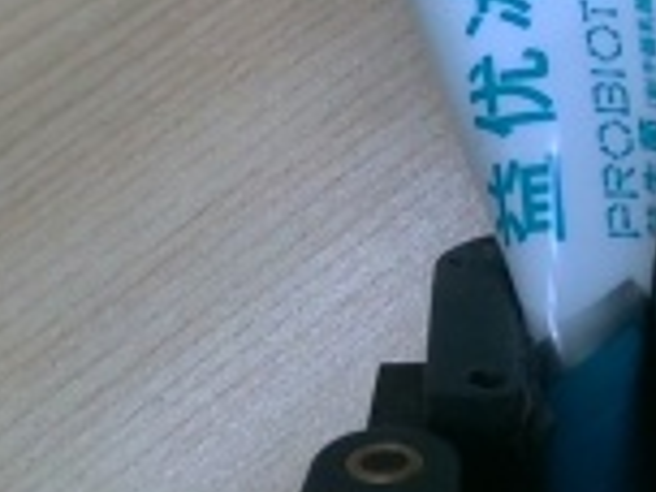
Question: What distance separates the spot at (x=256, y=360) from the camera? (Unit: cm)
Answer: 13.0 cm

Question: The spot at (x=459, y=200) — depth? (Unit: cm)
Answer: 12.4 cm

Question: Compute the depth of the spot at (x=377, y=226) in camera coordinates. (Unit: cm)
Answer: 12.6 cm

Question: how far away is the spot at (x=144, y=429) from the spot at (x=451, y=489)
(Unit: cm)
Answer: 7.3 cm

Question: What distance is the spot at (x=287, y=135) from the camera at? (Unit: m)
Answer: 0.130 m

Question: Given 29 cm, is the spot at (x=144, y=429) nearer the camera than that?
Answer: yes

